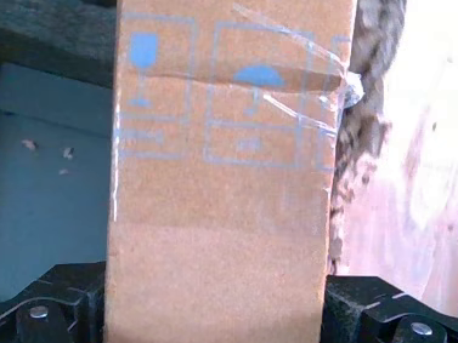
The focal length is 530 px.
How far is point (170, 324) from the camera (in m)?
0.126
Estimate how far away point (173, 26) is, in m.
0.119
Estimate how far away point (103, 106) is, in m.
0.424
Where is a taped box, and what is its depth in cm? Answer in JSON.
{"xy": [235, 0], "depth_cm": 11.9}
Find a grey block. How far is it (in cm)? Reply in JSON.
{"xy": [3, 16], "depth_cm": 34.2}
